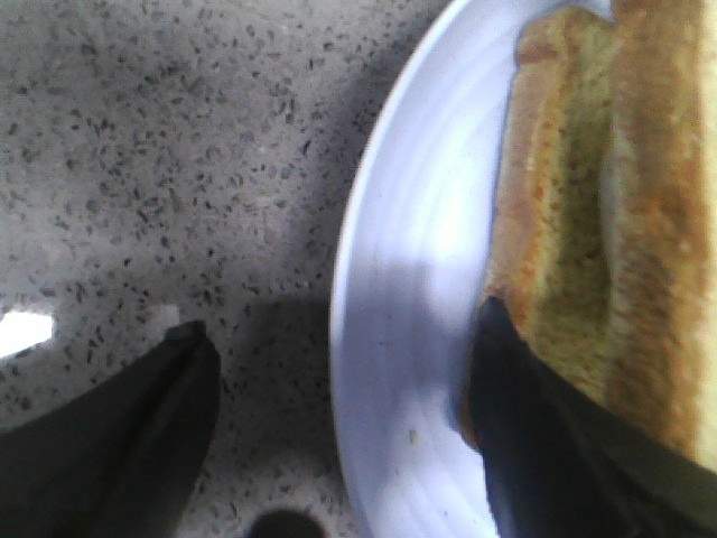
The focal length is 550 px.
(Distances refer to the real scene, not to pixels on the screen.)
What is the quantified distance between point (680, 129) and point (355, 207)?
6.6cm

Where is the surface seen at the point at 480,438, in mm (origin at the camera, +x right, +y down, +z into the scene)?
(25, 40, 112)

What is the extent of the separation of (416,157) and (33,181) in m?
0.090

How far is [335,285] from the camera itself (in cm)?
11.8

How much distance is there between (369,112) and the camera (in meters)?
0.154

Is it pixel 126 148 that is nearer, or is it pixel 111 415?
pixel 111 415

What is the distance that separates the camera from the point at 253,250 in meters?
0.143

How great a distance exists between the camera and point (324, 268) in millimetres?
150

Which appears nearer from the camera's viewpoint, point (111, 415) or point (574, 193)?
point (111, 415)

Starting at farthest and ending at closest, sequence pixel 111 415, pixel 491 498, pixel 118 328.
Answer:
1. pixel 118 328
2. pixel 491 498
3. pixel 111 415

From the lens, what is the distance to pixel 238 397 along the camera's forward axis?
5.60 inches

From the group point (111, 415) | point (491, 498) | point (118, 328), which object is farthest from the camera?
point (118, 328)

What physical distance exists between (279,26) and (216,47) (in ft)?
0.058

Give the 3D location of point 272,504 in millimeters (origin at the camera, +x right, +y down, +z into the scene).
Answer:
(-23, 69, 146)

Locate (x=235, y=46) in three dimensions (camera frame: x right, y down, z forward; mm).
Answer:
(-32, -51, 142)

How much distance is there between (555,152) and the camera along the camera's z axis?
0.469 ft

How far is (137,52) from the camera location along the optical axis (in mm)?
134

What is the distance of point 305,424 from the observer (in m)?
0.149

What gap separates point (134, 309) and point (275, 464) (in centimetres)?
5.4

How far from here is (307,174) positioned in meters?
0.148

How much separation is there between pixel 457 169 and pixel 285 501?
10.1 cm

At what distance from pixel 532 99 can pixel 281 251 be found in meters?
0.078

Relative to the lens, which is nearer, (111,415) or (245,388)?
(111,415)
